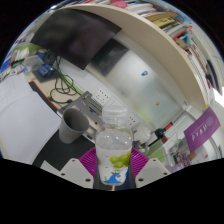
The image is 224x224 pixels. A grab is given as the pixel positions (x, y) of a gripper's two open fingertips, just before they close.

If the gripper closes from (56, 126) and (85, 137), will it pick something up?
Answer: Yes

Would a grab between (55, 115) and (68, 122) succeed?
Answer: Yes

